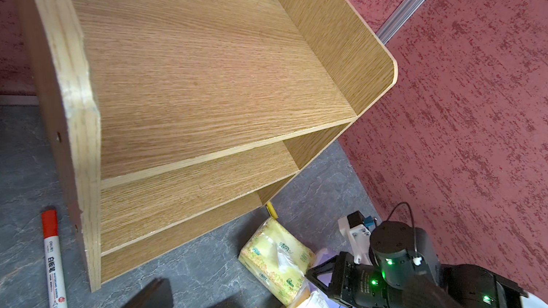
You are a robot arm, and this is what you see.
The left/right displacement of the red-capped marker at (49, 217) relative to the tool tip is 349 millimetres left.
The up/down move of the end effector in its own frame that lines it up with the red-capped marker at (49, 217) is 156 millimetres down.
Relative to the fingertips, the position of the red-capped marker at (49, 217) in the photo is higher.
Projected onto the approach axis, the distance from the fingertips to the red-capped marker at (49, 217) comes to 215 millimetres.
